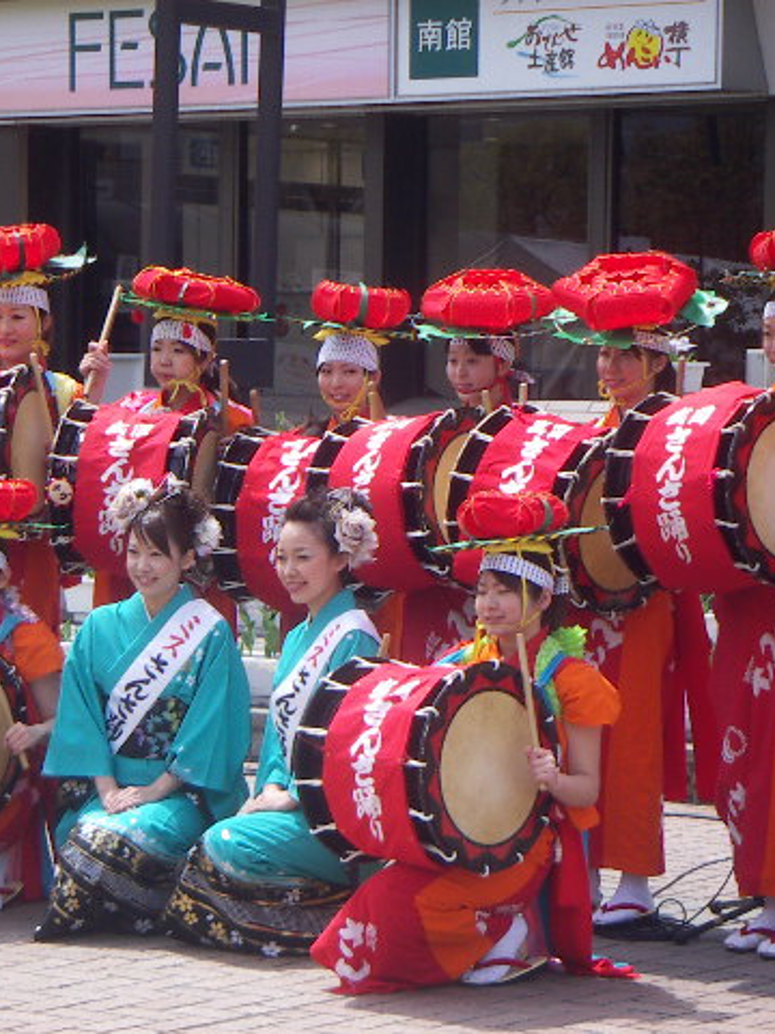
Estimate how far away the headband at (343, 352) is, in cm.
1170.0
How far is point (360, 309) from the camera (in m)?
11.54
